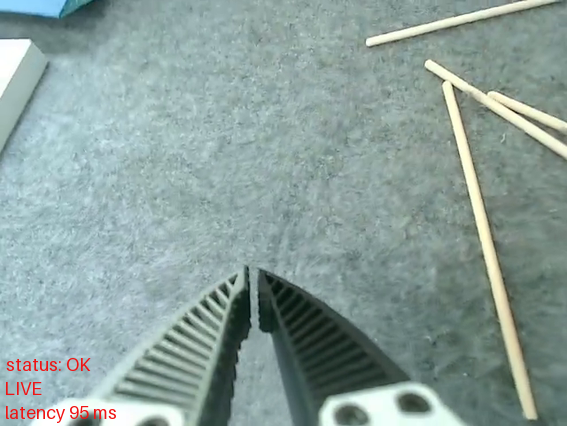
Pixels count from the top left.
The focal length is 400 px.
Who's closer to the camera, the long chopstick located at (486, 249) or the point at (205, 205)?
the long chopstick located at (486, 249)
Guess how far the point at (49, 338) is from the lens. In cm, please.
22.9 cm
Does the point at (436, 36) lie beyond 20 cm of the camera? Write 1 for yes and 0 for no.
1
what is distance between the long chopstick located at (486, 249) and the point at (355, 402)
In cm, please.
16.5 cm
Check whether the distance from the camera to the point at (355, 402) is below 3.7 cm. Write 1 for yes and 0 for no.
0
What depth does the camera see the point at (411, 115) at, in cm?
25.2 cm
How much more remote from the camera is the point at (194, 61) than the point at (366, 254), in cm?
8.7 cm
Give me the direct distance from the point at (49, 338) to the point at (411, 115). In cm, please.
25.3 cm
